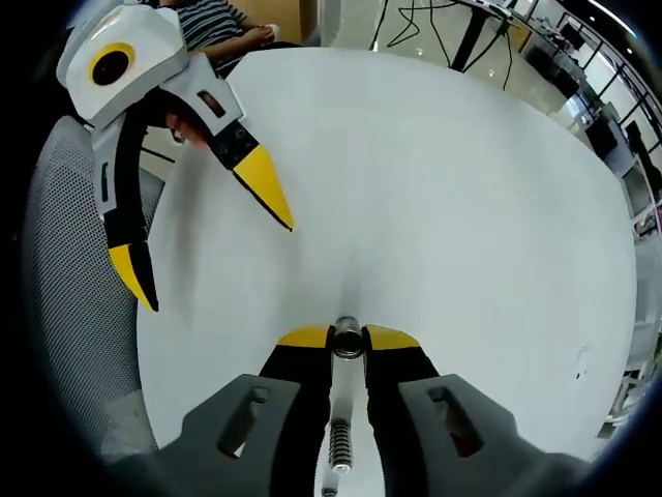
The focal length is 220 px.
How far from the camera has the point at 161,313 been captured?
14.5cm

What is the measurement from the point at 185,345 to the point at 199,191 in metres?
0.147

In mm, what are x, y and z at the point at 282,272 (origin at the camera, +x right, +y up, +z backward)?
(-43, -25, -164)

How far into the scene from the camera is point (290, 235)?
17.3 centimetres

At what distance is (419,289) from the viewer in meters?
0.165

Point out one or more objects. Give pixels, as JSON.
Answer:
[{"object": "mesh chair", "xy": [62, 312]}, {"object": "gripped pin", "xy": [349, 335]}]

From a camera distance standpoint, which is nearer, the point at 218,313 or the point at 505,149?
the point at 218,313

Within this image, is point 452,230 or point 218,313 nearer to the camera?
point 218,313

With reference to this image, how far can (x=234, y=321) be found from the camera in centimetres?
15.0

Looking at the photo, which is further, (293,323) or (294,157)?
(294,157)

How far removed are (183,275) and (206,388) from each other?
0.333 ft

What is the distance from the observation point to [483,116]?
9.05 inches

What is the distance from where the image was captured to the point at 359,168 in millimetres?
196

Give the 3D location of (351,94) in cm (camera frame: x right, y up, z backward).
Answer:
(1.5, 17.9, -22.8)

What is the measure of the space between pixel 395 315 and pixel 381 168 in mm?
131

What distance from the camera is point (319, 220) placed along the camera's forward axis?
0.585 feet

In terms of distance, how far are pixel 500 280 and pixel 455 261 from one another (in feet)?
0.192

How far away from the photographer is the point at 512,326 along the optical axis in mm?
155
